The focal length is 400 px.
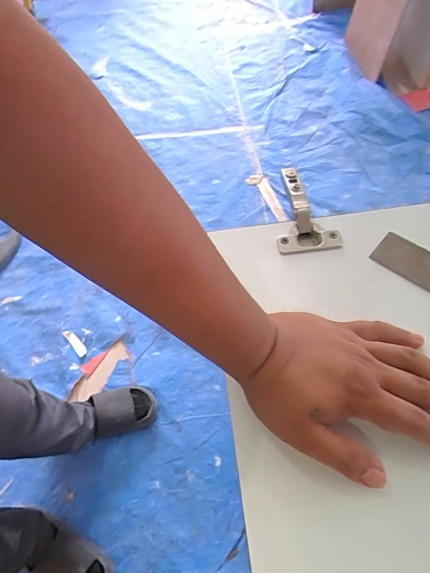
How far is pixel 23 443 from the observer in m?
0.743

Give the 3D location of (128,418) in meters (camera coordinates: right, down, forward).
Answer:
(-0.222, 0.342, 1.024)

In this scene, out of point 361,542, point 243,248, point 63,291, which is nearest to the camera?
point 361,542

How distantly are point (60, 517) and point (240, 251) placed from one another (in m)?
0.918

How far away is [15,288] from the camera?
52.14 inches

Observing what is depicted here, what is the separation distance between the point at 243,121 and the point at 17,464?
147.3 centimetres

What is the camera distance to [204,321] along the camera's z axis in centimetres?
25.8

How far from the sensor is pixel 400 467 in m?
0.283

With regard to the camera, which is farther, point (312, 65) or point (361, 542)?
point (312, 65)

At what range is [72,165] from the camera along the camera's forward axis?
18.6cm

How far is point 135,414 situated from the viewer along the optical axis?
3.366 feet

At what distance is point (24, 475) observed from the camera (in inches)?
40.50

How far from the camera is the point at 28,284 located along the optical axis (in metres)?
1.333

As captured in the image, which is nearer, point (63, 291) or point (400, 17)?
point (63, 291)

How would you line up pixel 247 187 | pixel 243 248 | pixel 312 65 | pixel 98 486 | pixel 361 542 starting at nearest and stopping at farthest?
pixel 361 542, pixel 243 248, pixel 98 486, pixel 247 187, pixel 312 65

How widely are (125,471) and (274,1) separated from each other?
7.802 feet

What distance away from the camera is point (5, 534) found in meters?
0.822

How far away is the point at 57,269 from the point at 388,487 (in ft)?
4.139

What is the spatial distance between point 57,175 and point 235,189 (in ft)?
4.581

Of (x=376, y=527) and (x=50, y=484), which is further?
(x=50, y=484)

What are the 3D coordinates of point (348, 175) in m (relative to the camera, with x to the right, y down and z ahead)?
(0.509, -0.424, 1.511)

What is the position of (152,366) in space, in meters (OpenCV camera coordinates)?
(-0.179, 0.230, 1.144)

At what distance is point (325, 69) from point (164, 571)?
6.532 feet
